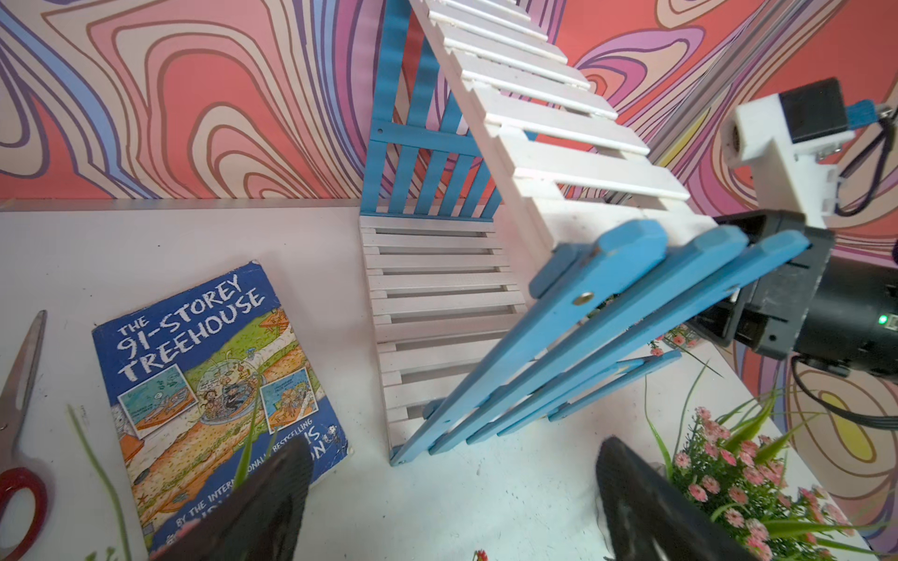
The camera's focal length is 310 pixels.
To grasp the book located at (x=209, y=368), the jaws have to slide left.
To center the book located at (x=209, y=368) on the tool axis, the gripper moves 199 mm left and 93 mm down.
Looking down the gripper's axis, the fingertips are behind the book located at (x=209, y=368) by 137 mm.
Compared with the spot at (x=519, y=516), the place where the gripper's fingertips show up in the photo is higher.
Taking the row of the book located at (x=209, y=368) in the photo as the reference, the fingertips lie below it.
